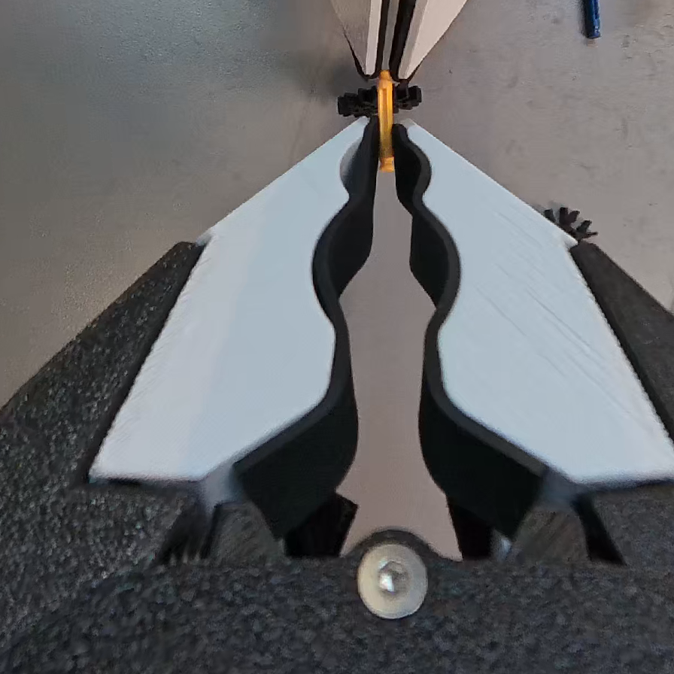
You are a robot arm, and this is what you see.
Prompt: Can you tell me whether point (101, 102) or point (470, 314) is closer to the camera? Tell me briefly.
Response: Should be point (470, 314).

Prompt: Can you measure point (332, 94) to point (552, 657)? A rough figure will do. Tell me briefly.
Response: Best guess: 6 inches.

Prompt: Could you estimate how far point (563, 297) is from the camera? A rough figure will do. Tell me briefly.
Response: Around 3 inches.

